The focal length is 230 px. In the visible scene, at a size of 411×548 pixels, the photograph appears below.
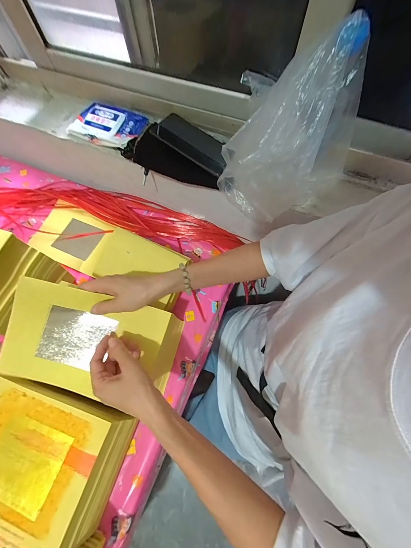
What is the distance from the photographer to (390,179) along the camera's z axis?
403mm

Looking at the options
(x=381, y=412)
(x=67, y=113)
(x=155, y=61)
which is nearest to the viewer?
(x=381, y=412)

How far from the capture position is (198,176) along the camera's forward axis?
430 millimetres

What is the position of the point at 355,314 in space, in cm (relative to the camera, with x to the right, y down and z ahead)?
(14.9, 4.0, 22.8)

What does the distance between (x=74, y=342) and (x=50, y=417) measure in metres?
0.106

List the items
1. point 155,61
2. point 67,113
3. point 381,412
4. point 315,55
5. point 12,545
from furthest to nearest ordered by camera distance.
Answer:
point 67,113, point 155,61, point 12,545, point 315,55, point 381,412

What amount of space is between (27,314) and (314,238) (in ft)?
1.431

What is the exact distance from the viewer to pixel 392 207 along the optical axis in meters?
0.235

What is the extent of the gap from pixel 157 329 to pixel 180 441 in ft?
0.538

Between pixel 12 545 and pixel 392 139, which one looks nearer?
pixel 12 545

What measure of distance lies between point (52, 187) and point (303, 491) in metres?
0.785

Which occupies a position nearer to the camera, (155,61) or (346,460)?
(346,460)

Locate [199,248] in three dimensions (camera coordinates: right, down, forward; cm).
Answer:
(-1.4, -6.0, 54.2)

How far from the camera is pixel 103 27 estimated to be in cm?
47.5

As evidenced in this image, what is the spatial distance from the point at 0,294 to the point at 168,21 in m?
0.785

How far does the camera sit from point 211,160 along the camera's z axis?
0.546 metres

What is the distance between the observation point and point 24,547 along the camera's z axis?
0.275 metres

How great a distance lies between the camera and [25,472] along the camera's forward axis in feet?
1.002

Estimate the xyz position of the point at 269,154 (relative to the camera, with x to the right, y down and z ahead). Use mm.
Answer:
(82, -154, 295)

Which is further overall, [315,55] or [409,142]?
[409,142]

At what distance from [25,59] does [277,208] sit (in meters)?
0.747

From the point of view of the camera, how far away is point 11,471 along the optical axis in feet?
1.005

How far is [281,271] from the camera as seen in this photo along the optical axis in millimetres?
378
